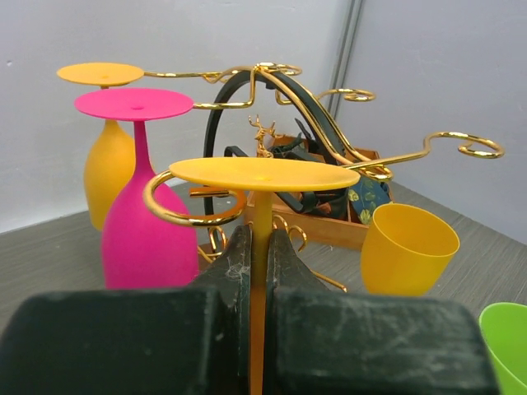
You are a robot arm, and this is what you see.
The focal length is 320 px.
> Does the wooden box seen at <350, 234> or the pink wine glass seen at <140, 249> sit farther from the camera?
the wooden box
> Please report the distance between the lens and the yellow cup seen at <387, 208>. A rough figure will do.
around 34 cm
